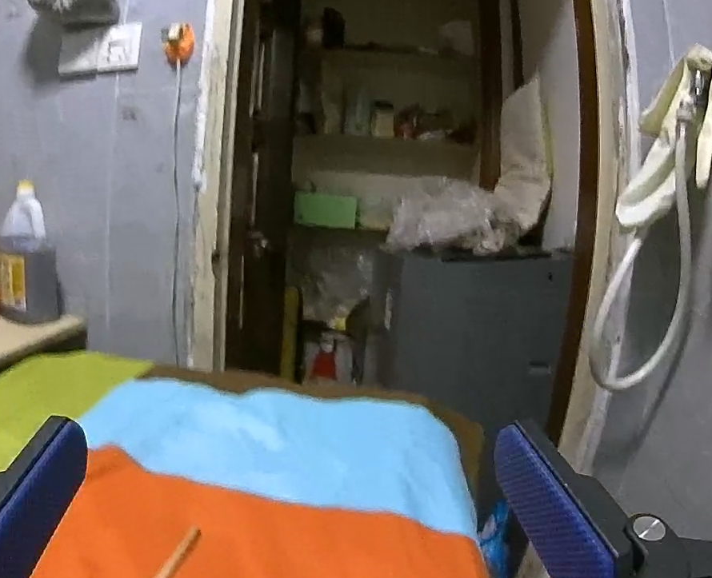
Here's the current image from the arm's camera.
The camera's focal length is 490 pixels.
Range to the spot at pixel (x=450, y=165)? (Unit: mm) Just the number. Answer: 2057
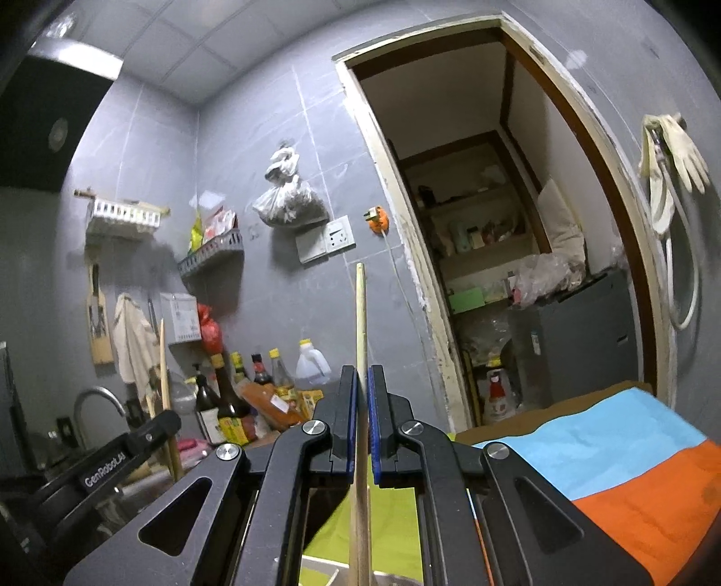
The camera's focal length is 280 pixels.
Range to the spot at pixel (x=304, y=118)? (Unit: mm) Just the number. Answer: 800
